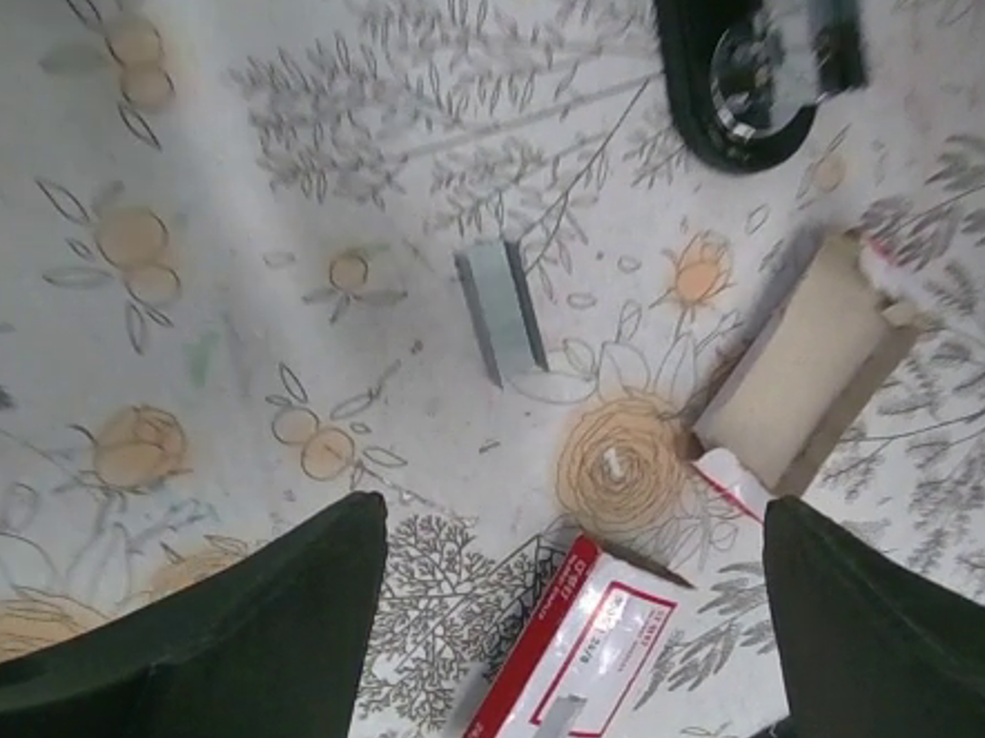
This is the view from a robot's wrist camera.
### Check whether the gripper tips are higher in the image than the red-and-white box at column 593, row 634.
Yes

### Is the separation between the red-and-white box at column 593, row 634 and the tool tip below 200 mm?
Yes

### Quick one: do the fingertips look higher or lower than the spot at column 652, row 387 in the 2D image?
Lower

